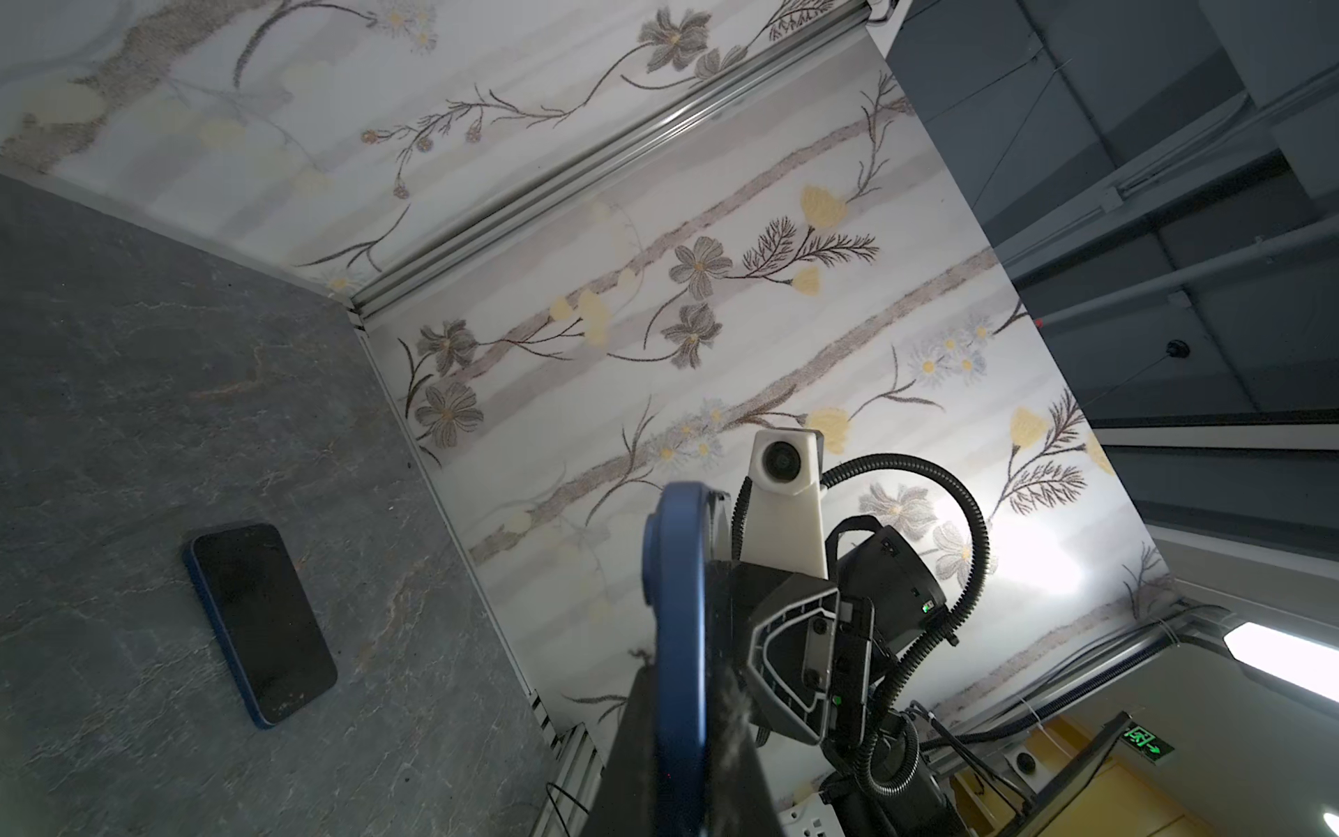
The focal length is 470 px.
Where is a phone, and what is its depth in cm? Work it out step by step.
Pixel: (239, 565)
Edge pixels: (224, 530), (300, 707)
Size in pixels = √((300 − 224)² + (707 − 530)²) = 193 px
Actual size ≈ 14.4 cm
Distance = focal length × actual size / size in pixels = 470 × 14.4 / 193 = 35.1 cm
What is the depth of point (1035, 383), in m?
0.75
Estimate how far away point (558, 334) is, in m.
0.78
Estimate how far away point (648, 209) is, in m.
0.78
